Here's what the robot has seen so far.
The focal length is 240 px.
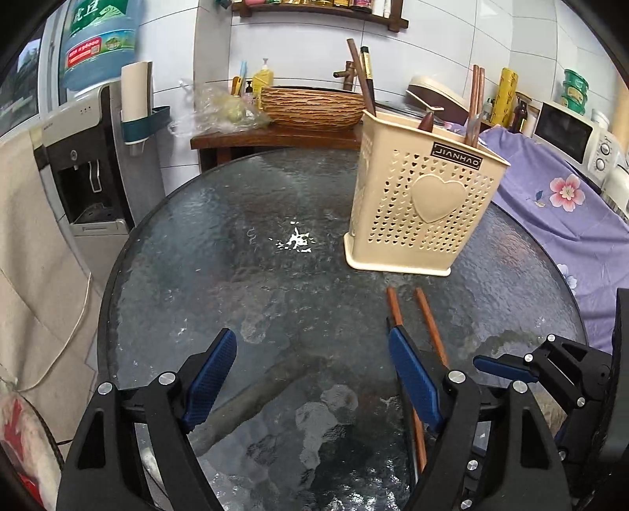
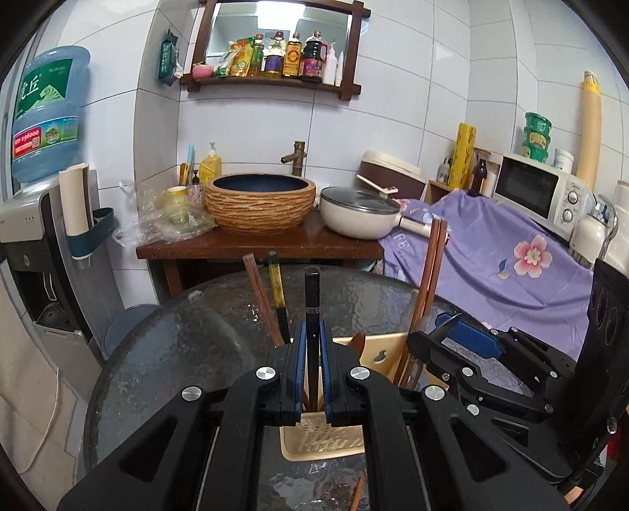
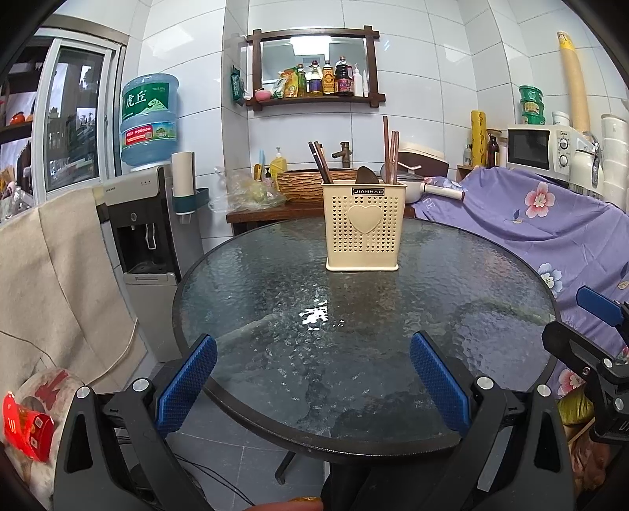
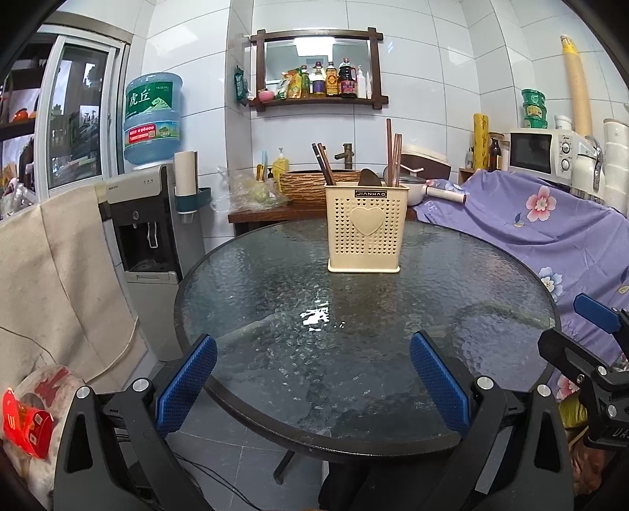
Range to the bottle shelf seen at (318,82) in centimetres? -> 101.8
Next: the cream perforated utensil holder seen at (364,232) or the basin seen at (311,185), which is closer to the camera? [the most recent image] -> cream perforated utensil holder
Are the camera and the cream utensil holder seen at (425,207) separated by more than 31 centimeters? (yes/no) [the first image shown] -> no
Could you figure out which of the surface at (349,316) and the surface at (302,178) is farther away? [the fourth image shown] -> surface at (302,178)
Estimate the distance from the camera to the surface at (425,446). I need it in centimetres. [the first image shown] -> 12.9
